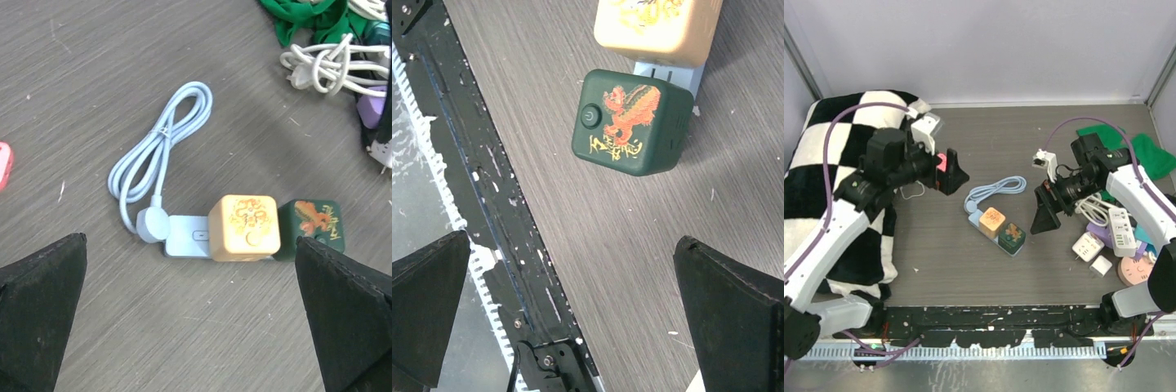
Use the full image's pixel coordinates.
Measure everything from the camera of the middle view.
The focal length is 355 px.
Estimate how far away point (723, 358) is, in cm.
9.8
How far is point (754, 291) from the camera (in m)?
0.085
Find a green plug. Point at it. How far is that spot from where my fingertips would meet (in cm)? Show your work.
Where the fingertips would meet: pixel (570, 243), depth ≈ 14.9 cm
Green plug: pixel (632, 121), depth ≈ 20.3 cm
Ahead = object depth - fingertip depth = 20.3 - 14.9 = 5.4 cm
Right of the fingertips ≈ 3.5 cm
Down from the fingertips ≈ -6.3 cm
Distance = sqrt(ahead^2 + right^2 + down^2) = sqrt(5.4^2 + 3.5^2 + (-6.3)^2) = 9.0 cm
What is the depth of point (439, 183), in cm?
44.7
